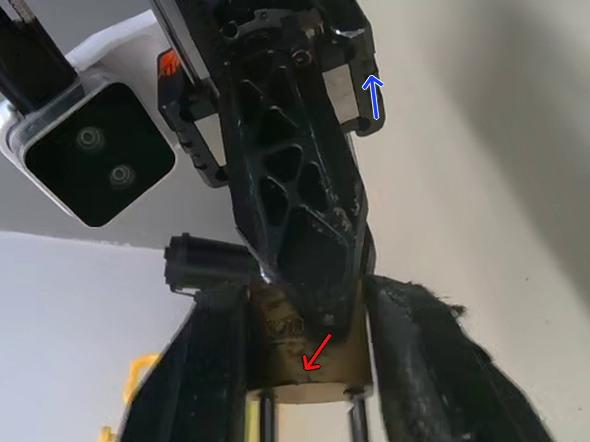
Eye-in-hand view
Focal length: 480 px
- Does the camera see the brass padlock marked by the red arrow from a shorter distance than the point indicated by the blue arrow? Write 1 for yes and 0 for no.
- 1
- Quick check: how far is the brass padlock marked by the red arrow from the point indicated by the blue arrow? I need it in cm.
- 8.1 cm
